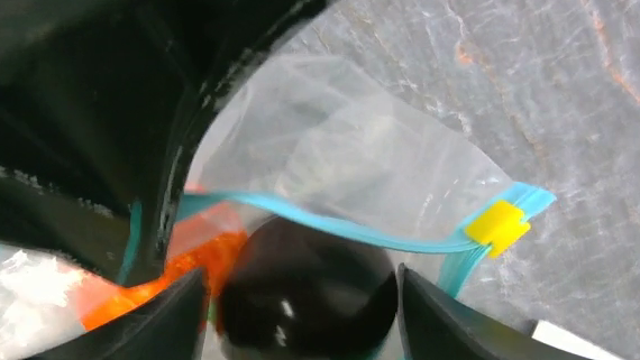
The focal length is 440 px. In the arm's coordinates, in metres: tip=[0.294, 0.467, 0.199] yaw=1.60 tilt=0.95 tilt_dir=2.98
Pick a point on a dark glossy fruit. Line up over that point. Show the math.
Dark glossy fruit: pixel (308, 296)
Spot straight below the gripper: (302, 279)
Offset right in the image ~ -0.002 m
Offset up in the image ~ -0.005 m
Image right, in the arm's axes = (cos(yaw), sin(yaw)) = (cos(1.60), sin(1.60)) = (-0.029, 1.000)
Image up, in the arm's axes = (-sin(yaw), cos(yaw)) = (-1.000, -0.029)
Move = offset right * image right + offset up * image up = -0.002 * (-0.029, 1.000) + (-0.005) * (-1.000, -0.029) = (0.005, -0.002) m
New position = tip + move = (0.294, 0.467) + (0.005, -0.002) = (0.299, 0.465) m
Distance to move = sqrt(0.005**2 + (-0.002)**2) = 0.005 m
Lined up before moving (within 0.02 m)? 0.005 < 0.02, so yes
